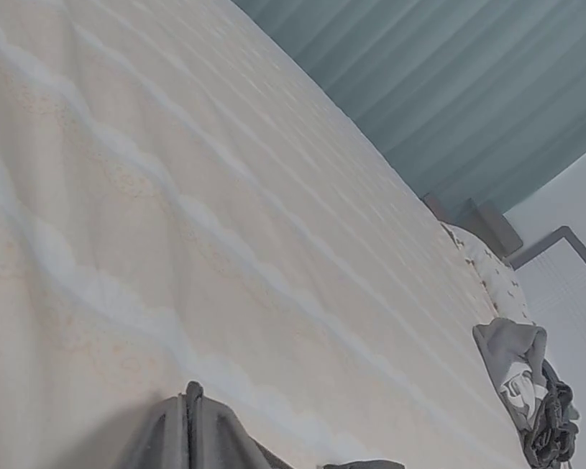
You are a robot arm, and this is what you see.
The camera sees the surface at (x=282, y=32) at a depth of 1294 mm.
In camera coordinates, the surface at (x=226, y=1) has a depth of 861 mm.
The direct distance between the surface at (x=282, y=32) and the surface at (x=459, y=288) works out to 1050 mm.
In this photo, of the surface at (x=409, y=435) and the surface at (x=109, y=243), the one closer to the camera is the surface at (x=109, y=243).
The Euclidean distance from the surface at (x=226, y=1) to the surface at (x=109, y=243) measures 965 mm.
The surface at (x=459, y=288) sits 856 mm from the camera.
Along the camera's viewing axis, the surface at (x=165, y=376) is 108 mm out.
